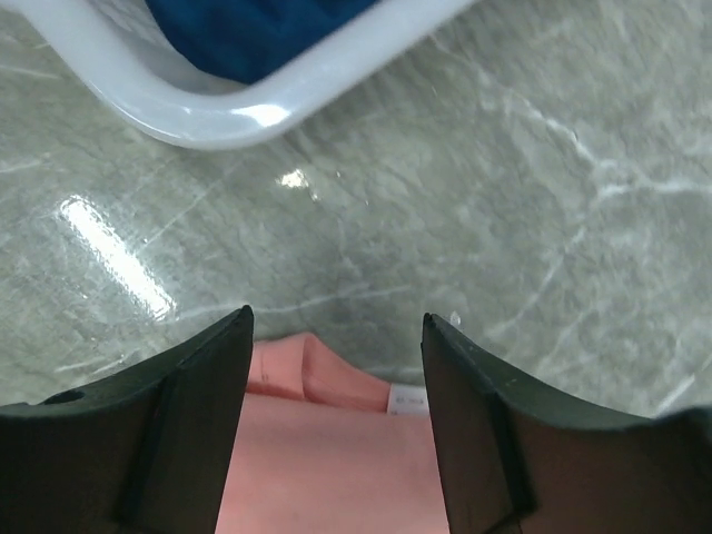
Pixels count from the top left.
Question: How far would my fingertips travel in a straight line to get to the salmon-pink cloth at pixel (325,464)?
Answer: about 3.4in

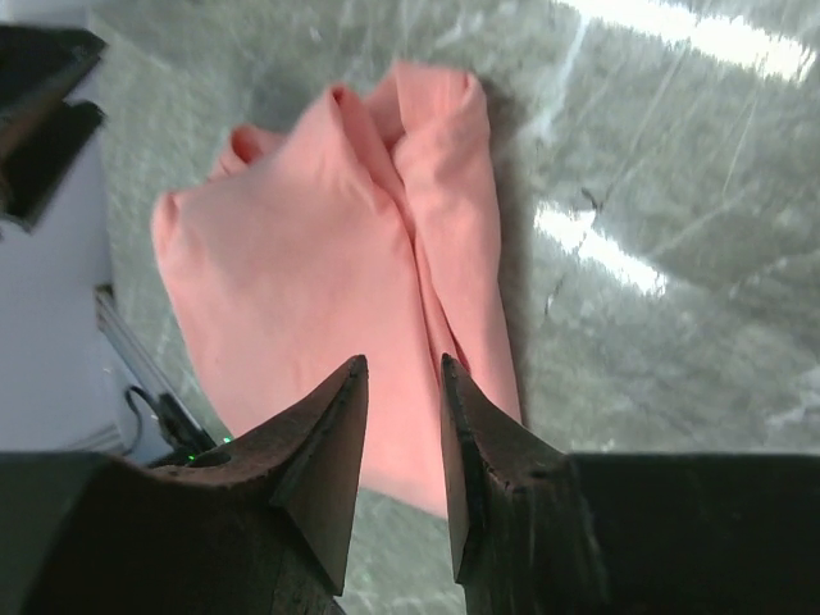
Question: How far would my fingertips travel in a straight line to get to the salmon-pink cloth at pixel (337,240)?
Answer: about 4.8in

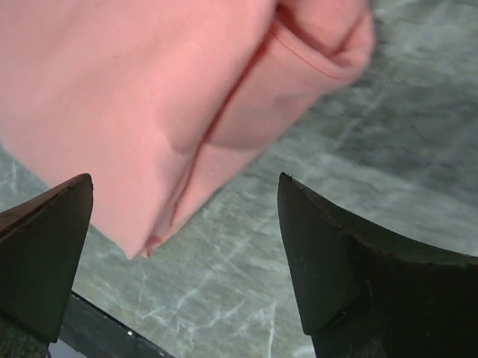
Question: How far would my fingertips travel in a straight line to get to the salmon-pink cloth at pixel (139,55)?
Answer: about 2.5in

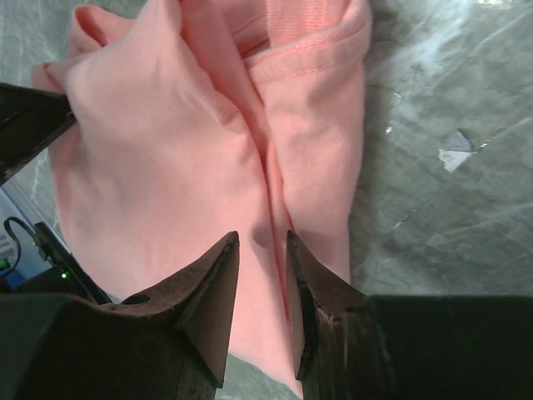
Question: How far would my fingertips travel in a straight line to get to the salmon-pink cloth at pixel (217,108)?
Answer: about 2.4in

